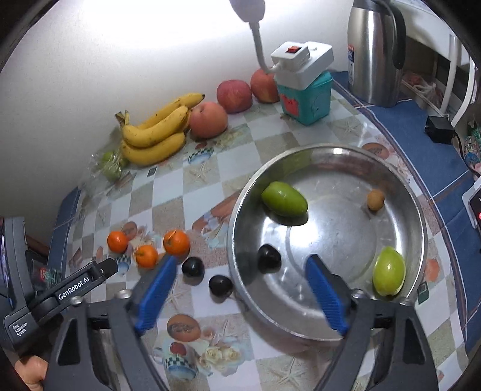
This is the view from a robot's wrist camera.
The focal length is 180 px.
Input: From this photo, how wide is the dark plum in mm? Number only.
Output: 26
Input: Depth reading at the dark plum in mm? Number only.
Output: 189
Input: Kindly provide the distance between the dark plum near (269, 258) and the small tan round fruit near (376, 199). Measure in mm. Number only.
Output: 149
